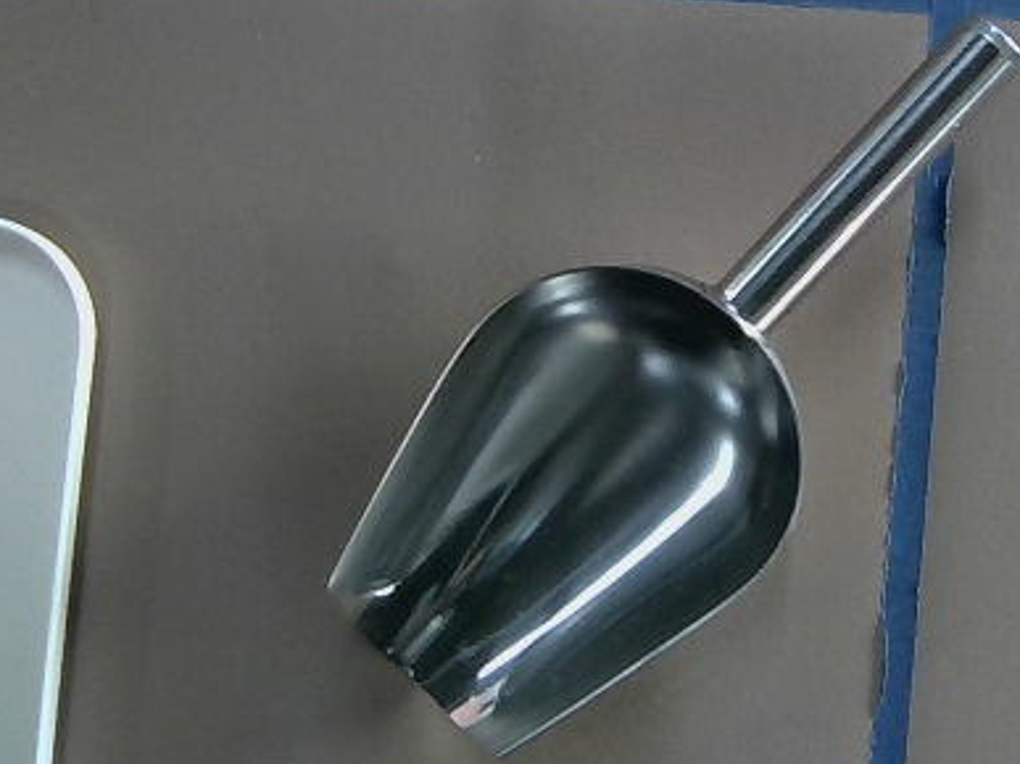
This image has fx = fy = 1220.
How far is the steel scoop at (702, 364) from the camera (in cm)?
33.0
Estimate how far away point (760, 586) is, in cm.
35.5
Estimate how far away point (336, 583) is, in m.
0.340
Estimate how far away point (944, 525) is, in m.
0.352
